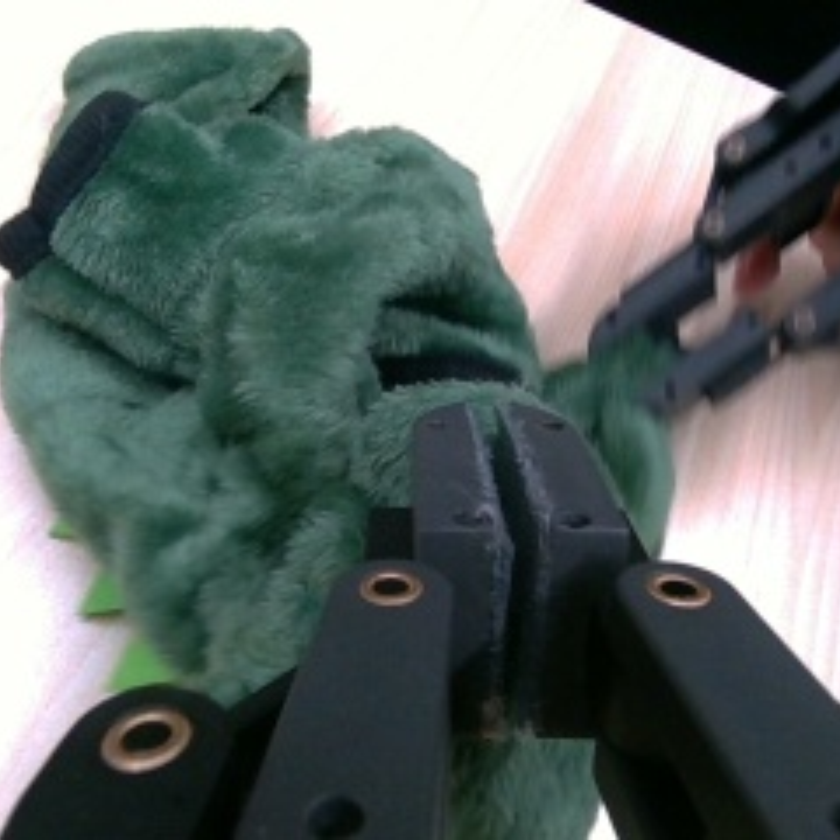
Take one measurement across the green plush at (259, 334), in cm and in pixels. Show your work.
Real size ~ 11.9 cm
Edges: (14, 430), (491, 245)
Size in the image = sqrt((491 - 14)**2 + (430 - 245)**2) = 512 px
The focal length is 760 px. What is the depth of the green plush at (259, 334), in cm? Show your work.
Depth = focal length * real size / size in the image = 760 * 11.9 / 512 = 17.7 cm
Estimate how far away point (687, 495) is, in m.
0.232
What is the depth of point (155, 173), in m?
0.178
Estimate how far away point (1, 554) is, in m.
0.178
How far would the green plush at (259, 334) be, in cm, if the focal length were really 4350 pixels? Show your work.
Depth = focal length * real size / size in the image = 4350 * 11.9 / 512 = 101.1 cm
